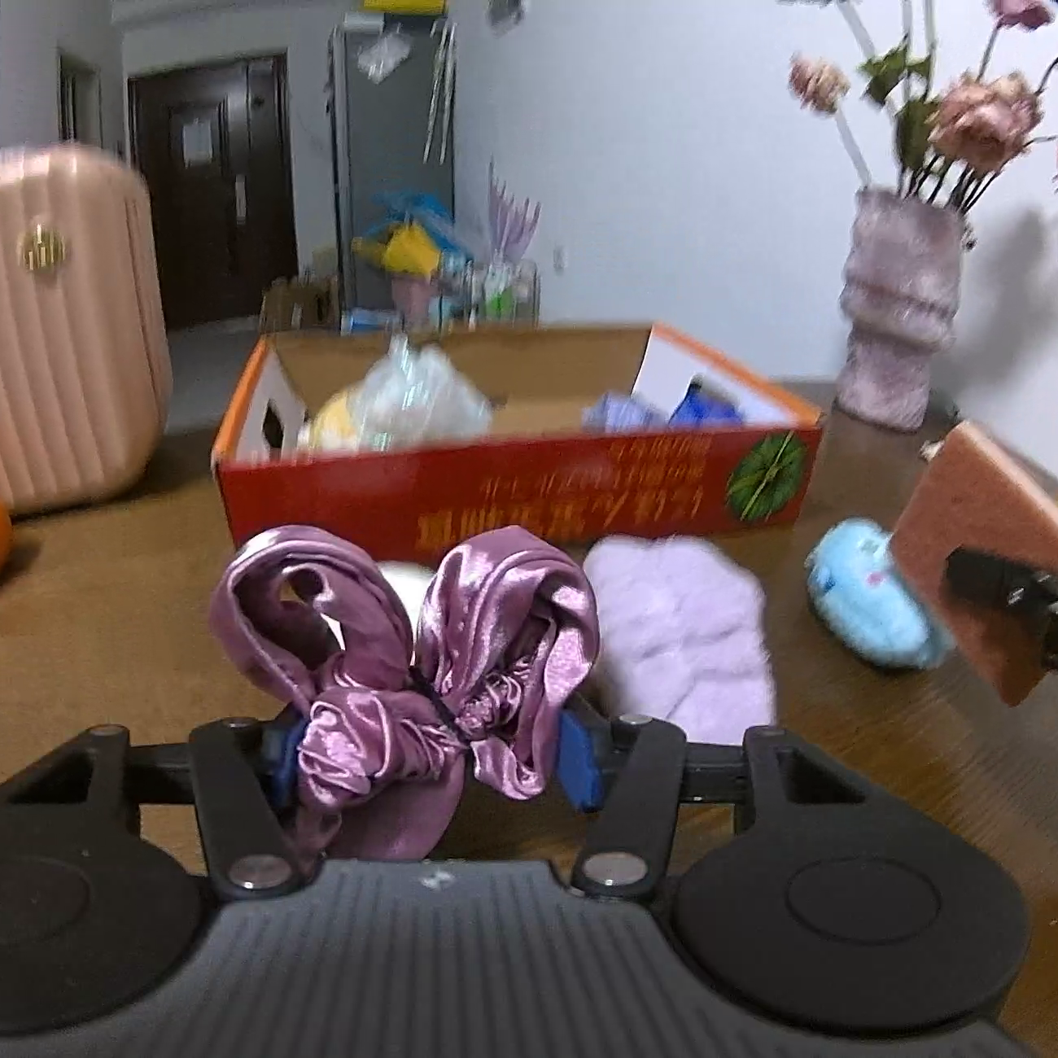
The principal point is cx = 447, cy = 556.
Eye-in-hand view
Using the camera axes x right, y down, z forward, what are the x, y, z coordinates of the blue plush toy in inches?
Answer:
(7.7, 0.9, 9.0)
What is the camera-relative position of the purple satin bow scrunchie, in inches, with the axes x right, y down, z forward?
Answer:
(-0.3, 0.8, 5.1)
